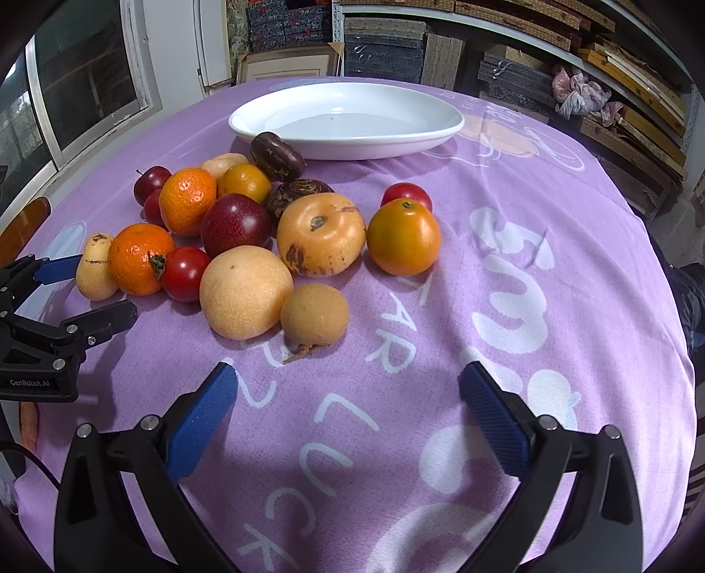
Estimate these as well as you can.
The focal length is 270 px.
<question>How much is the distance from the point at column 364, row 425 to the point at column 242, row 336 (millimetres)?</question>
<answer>63 mm</answer>
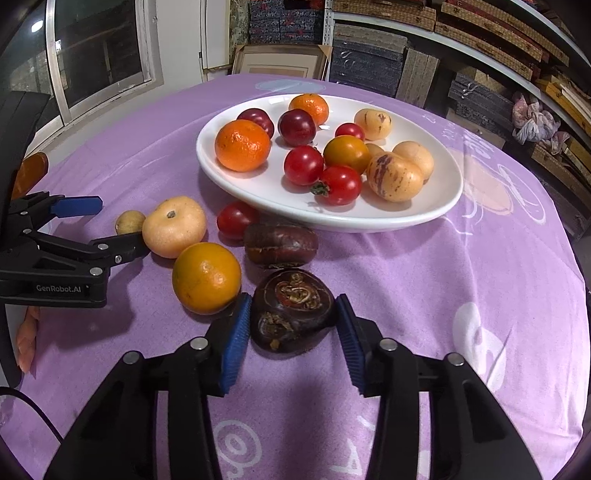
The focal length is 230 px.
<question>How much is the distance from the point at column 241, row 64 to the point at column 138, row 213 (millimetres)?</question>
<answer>1524 mm</answer>
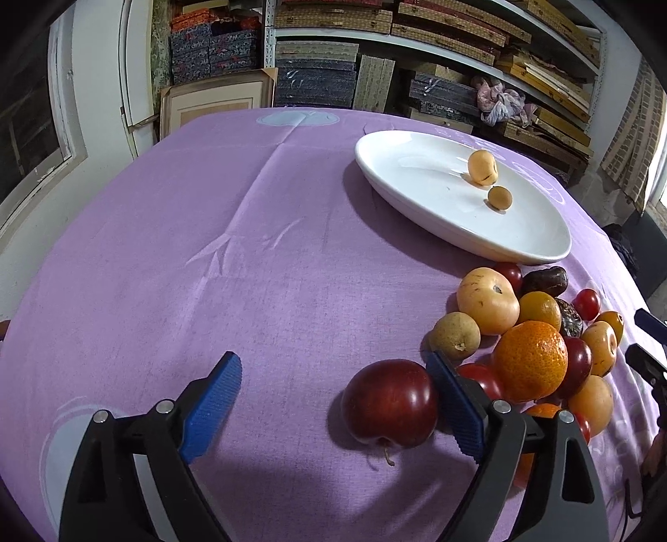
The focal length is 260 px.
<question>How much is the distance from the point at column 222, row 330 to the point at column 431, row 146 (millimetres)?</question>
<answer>343 mm</answer>
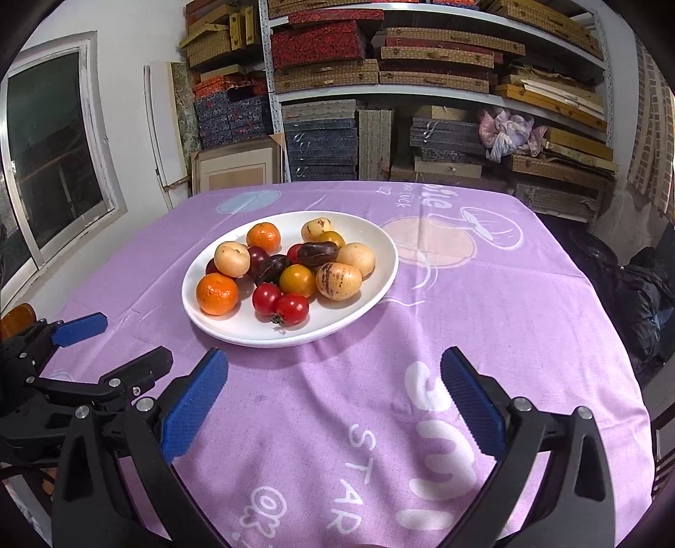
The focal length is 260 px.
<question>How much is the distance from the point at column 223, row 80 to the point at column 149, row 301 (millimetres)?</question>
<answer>1583 mm</answer>
